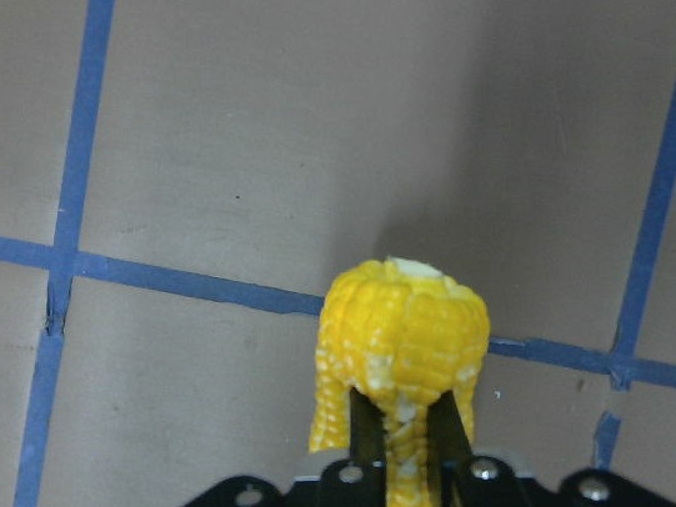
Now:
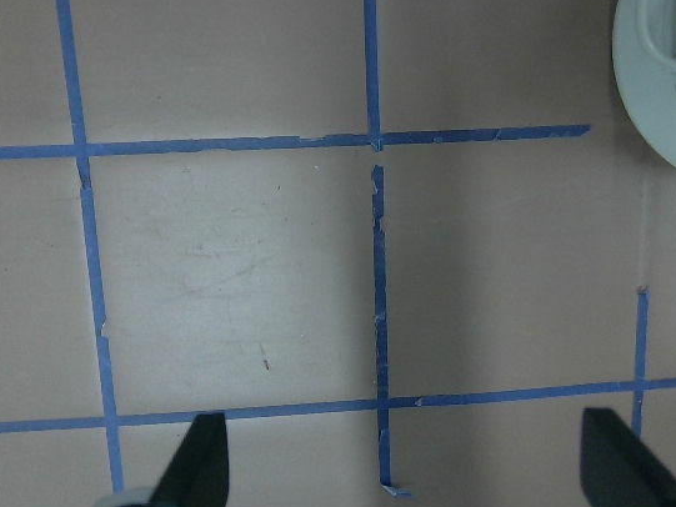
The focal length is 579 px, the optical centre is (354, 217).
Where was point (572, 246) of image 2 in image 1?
out of view
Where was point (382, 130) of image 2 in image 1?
[639, 354]
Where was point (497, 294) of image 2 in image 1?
out of view
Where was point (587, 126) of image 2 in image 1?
out of view
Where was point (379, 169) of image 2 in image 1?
[613, 422]
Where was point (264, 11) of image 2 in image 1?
[477, 85]
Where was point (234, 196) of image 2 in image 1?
hidden
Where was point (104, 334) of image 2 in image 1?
out of view
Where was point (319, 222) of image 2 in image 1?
hidden
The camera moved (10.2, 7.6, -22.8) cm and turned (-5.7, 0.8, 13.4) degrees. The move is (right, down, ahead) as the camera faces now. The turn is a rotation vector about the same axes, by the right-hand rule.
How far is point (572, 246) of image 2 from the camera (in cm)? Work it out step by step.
In image 1: out of view, so can't triangulate
Depth by eye ≈ 50.8 cm
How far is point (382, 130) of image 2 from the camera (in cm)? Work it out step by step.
In image 1: (639, 354)
Lens distortion: small
Without the rotation = (639, 354) rotated by (5.7, -0.8, -13.4) degrees = (642, 227)
Parallax in x = 642 - 382 = 260 px
Pixels from centre = 642 - 354 = 288 px
Depth = (focal length × move right - pixels from centre × move ahead) / parallax = (579 × 10.2 - 288 × (-22.8)) / 260 = (5905.8 - (-6566.4)) / 260 = 12472.2 / 260 = 48.0 cm
